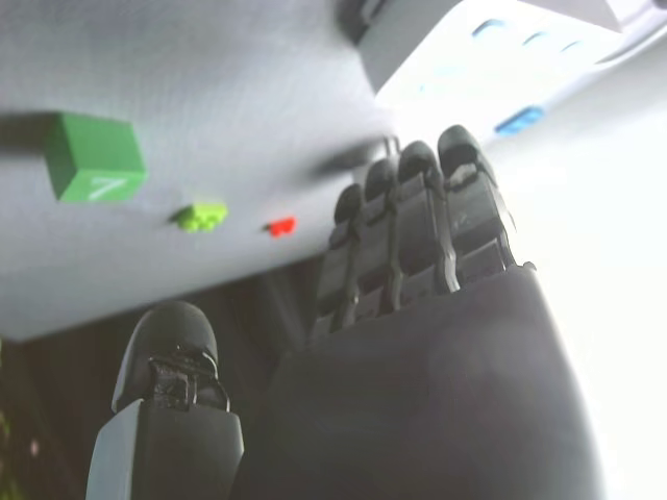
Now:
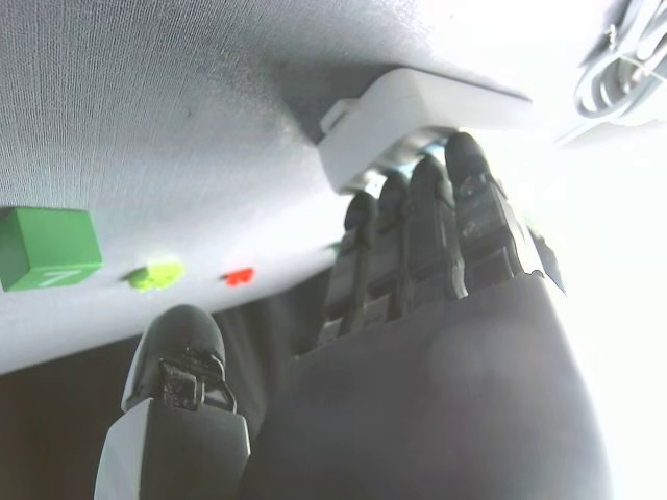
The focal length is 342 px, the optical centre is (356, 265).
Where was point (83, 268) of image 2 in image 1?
[128, 177]
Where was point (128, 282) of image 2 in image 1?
[177, 224]
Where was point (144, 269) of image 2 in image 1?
[190, 207]
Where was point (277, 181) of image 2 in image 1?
[316, 98]
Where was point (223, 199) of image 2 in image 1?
[261, 120]
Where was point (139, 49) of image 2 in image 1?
out of view
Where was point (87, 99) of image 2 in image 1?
out of view
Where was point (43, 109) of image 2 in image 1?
out of view
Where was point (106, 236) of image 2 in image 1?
[151, 161]
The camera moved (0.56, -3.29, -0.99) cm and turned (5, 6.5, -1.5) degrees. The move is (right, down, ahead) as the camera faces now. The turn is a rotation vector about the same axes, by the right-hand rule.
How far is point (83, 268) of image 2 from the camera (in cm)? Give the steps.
Same point in image 1: (128, 177)
Lens distortion: small
With the camera's turn undone = (128, 177) rotated by (-5, -6.5, 1.5) degrees = (75, 195)
Disparity in y = 195 − 268 = -73 px
Pixels from centre = 195 − 265 = -70 px
Depth = (focal length × move down − pixels from centre × move ahead) / disparity = (342 × (-3.29) − (-70) × (-0.99)) / (-73) = (-1125.18 − 69.3) / (-73) = -1194.48 / (-73) = 16.4 cm
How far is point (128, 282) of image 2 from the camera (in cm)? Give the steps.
Same point in image 1: (177, 224)
Lens distortion: small
With the camera's turn undone = (177, 224) rotated by (-5, -6.5, 1.5) degrees = (127, 247)
Disparity in y = 247 − 282 = -35 px
Pixels from centre = 247 − 265 = -18 px
Depth = (focal length × move down − pixels from centre × move ahead) / disparity = (342 × (-3.29) − (-18) × (-0.99)) / (-35) = (-1125.18 − 17.82) / (-35) = -1143 / (-35) = 32.7 cm
